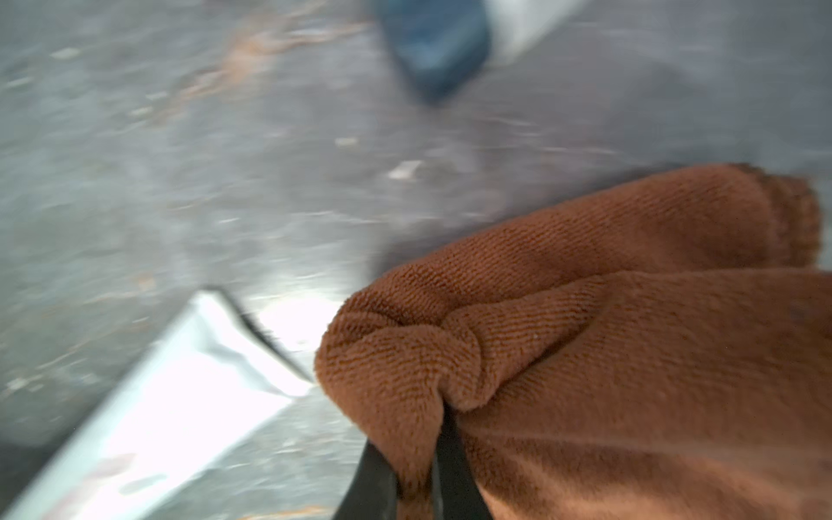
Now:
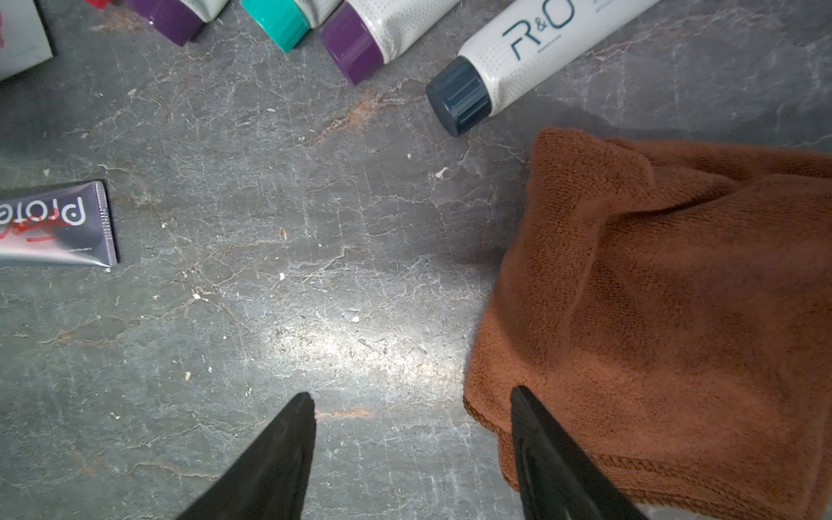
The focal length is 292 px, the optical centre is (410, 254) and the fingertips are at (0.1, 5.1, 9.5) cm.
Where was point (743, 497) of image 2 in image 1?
out of view
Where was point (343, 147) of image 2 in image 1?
[225, 128]
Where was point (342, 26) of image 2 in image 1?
out of view
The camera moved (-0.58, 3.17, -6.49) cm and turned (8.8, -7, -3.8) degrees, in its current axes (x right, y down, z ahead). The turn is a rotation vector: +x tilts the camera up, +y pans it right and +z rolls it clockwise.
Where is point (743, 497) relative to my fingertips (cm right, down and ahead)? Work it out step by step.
In image 1: out of view, so can't triangulate
Estimated depth ≈ 13.3 cm
Right of the camera ≈ 15.3 cm
Down from the camera ≈ 10.4 cm
Offset = (right, down, depth) - fingertips = (15.3, 10.4, 13.3) - (0.1, 5.1, 9.5) = (15.2, 5.3, 3.8) cm
If I closed now, would that point be between the fingertips? no
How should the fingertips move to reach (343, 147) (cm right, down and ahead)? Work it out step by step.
In image 1: (225, 128)
Lens distortion: small
Without the rotation = (225, 128) rotated by (-8.8, 7, 3.8) degrees = (286, 175)
Parallax in x = 286 - 343 = -57 px
Pixels from centre = 286 - 410 = -124 px
Depth = (focal length · move right - pixels from centre · move ahead) / parallax = (292 · (-0.58) - (-124) · (-6.49)) / (-57) = (-169.36 - 804.76) / (-57) = -974.12 / (-57) = 17.1 cm
Right of the camera ≈ -3.9 cm
Down from the camera ≈ -5.8 cm
Offset = (right, down, depth) - fingertips = (-3.9, -5.8, 17.1) - (0.1, 5.1, 9.5) = (-4.0, -10.9, 7.6) cm
If I closed now, would that point be between the fingertips? no
